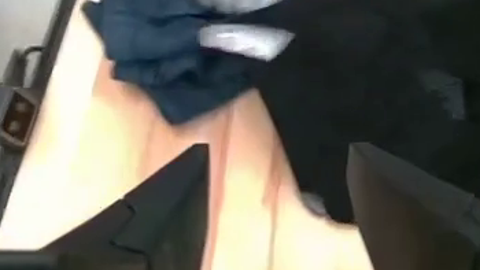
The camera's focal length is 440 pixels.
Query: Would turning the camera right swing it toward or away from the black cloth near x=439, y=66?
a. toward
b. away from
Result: a.
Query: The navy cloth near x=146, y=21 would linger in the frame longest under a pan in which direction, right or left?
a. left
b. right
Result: a.
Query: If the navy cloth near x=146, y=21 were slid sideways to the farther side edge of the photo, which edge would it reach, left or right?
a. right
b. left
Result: a.
